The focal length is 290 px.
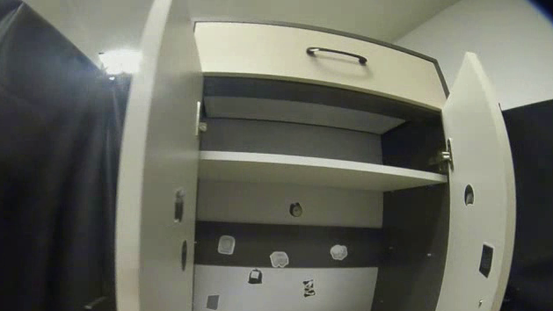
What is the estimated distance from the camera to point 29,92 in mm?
503

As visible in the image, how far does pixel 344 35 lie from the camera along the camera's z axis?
520mm

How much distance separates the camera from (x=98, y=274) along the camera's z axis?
0.776m

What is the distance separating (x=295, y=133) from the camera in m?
0.715

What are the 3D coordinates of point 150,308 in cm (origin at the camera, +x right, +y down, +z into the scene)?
(-7.5, 10.5, 13.5)

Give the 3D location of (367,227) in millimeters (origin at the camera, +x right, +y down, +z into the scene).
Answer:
(250, 202, 701)

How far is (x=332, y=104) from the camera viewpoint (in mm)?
567

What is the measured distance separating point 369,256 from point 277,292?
272 millimetres

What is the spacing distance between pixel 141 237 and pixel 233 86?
0.406m

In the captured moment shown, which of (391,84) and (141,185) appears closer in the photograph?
(141,185)

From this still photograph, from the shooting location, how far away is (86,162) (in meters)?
0.870

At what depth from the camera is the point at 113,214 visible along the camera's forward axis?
2.960 ft

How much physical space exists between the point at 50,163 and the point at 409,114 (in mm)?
931

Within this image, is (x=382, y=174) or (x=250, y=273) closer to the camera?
(x=382, y=174)

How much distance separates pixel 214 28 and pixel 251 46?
83 mm

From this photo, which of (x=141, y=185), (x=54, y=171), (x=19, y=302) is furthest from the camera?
(x=54, y=171)

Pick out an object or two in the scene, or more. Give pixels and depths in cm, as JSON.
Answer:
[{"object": "shoe cabinet", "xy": [320, 60], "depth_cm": 48.3}]

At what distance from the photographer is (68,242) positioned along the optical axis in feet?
2.277
